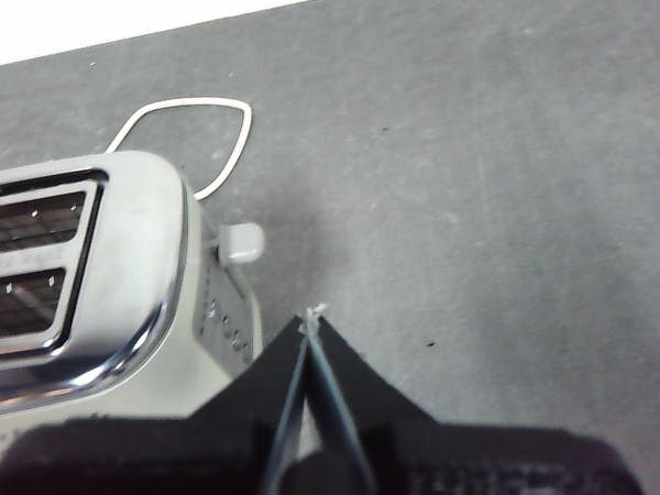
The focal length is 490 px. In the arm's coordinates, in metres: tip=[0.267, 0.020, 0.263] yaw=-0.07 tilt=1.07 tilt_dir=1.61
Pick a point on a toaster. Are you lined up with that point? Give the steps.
Toaster: pixel (67, 265)
Spot straight below the gripper: below the picture
Offset right in the picture ≈ -0.141 m
Offset up in the picture ≈ 0.081 m
Picture right, in the arm's axes = (cos(yaw), sin(yaw)) = (cos(-0.07), sin(-0.07)) = (0.998, -0.070)
Picture up, in the arm's axes = (-sin(yaw), cos(yaw)) = (0.070, 0.998)
Move = offset right × picture right + offset up × picture up = -0.141 × (0.998, -0.070) + 0.081 × (0.070, 0.998) = (-0.135, 0.091) m
Target = tip + move = (0.267, 0.020) + (-0.135, 0.091) = (0.132, 0.111) m
Length of the move = √((-0.135)² + 0.091²) = 0.163 m
Lined up (within 0.02 m)? 0.163 ≥ 0.02, so no
